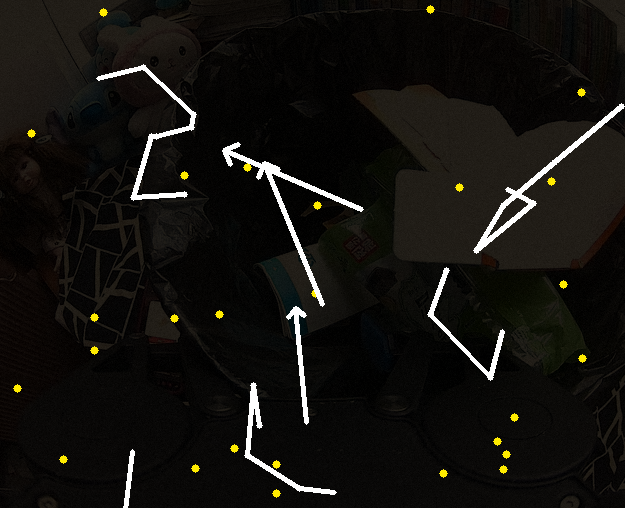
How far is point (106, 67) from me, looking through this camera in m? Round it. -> 0.38
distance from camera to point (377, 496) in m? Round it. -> 0.04
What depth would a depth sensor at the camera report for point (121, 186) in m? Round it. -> 0.43
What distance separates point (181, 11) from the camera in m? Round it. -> 0.43
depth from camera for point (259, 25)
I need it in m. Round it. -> 0.38
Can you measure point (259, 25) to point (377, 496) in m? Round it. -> 0.55
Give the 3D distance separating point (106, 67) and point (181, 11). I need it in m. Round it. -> 0.21
